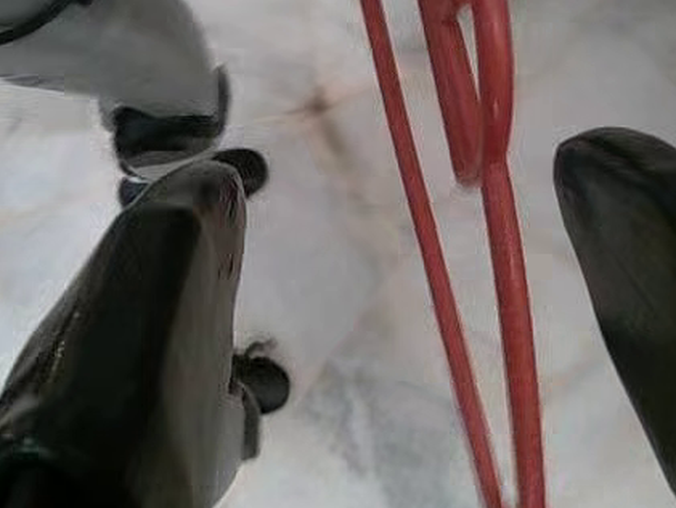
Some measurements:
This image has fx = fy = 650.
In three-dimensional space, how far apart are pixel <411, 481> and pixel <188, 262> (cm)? roughly 77.8 centimetres
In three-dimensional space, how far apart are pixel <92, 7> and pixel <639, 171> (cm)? roughly 30.3 centimetres
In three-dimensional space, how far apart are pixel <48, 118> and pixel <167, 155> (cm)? roughly 44.2 centimetres
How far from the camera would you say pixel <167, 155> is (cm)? roughly 52.2 centimetres
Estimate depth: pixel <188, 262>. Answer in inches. roughly 2.7 inches
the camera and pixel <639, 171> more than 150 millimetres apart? no
